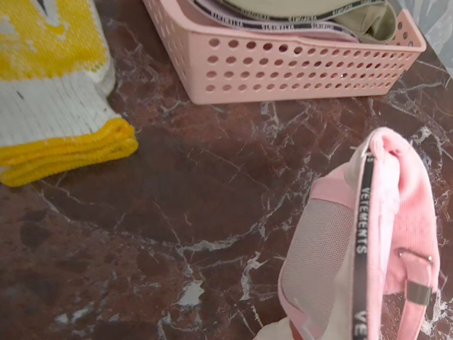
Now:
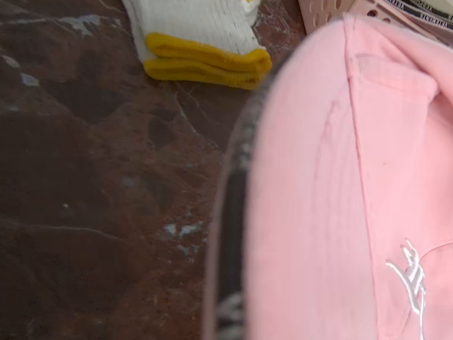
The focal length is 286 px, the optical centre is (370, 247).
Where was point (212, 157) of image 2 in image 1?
[93, 238]
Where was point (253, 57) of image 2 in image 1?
[108, 129]
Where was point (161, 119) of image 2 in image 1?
[32, 221]
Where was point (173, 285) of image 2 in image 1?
out of view
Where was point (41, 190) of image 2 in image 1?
out of view
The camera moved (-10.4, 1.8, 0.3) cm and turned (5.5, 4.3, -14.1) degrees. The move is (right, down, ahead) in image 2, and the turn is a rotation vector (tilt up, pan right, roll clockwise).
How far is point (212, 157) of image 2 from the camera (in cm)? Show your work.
In image 1: (93, 238)
Lens distortion: small, but non-square pixels can throw off triangulation
Estimated depth ≈ 18.8 cm
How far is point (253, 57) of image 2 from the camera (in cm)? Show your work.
In image 1: (108, 129)
Lens distortion: small, but non-square pixels can throw off triangulation
Estimated depth ≈ 20.4 cm
